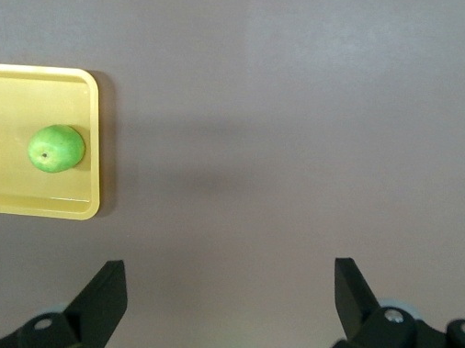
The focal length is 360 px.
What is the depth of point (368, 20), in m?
0.558
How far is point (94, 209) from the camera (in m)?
0.620
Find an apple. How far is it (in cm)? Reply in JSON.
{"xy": [56, 146], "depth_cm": 55.6}
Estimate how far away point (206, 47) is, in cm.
58.6
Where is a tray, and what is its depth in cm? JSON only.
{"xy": [7, 102], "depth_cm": 62.5}
